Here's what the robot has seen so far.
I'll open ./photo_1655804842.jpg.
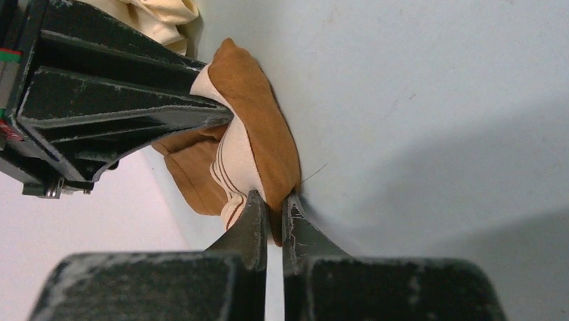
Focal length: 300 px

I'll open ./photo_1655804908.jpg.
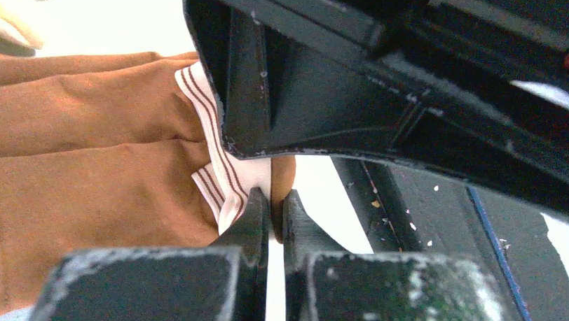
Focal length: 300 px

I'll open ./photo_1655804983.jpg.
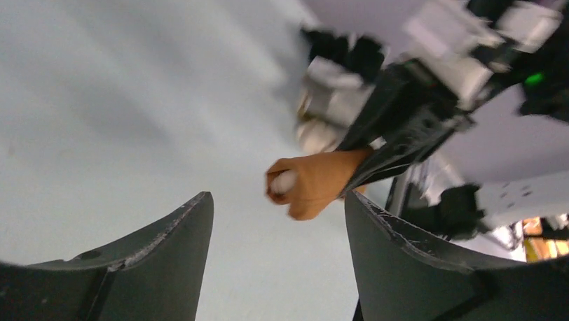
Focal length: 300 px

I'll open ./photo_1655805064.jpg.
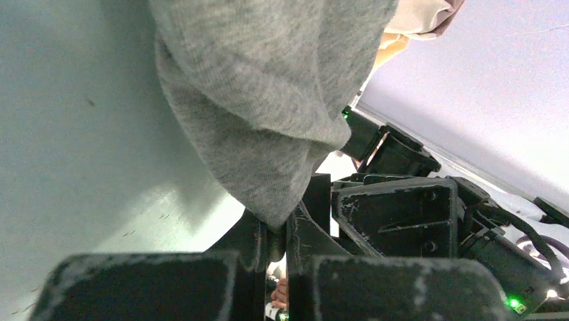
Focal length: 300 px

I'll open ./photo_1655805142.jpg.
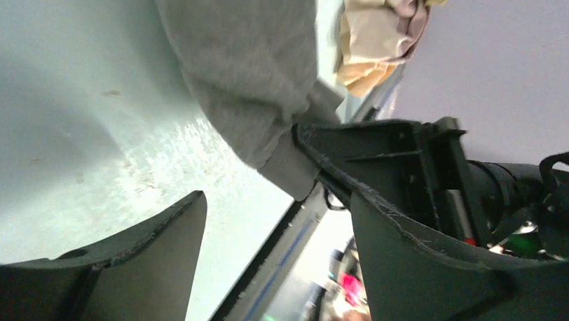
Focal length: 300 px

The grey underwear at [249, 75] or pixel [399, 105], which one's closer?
the grey underwear at [249, 75]
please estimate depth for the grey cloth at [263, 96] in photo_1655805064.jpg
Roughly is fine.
76 millimetres from the camera.
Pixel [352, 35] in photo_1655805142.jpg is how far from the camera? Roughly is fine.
Pixel [352, 35] in photo_1655805142.jpg sits about 291 millimetres away.
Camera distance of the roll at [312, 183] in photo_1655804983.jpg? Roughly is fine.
Roughly 235 millimetres from the viewpoint.
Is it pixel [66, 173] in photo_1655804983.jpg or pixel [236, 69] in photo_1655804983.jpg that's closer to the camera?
The nearer one is pixel [66, 173] in photo_1655804983.jpg.
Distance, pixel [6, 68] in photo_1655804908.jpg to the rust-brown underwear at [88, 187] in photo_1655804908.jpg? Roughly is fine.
Straight line: 64 millimetres.
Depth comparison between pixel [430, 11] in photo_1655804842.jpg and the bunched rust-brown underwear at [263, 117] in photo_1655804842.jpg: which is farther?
It's the bunched rust-brown underwear at [263, 117] in photo_1655804842.jpg.
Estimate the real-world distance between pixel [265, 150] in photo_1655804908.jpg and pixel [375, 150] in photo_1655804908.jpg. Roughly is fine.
I'd say 47 millimetres.
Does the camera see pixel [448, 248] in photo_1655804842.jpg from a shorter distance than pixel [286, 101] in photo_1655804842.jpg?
Yes.
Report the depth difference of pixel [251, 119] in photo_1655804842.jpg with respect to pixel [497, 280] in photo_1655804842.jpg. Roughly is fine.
by 46 millimetres
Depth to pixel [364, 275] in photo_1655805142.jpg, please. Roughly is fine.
About 127 millimetres.
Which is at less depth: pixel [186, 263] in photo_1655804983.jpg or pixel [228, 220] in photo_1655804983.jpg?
Closer: pixel [186, 263] in photo_1655804983.jpg
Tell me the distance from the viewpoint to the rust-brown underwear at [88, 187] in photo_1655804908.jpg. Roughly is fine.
Approximately 133 millimetres.
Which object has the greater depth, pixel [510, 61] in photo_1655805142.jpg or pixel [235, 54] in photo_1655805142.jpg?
My answer is pixel [510, 61] in photo_1655805142.jpg.
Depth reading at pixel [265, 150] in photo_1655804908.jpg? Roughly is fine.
Somewhere near 110 millimetres.
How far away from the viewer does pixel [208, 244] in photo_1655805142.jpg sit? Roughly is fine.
Its depth is about 236 millimetres.
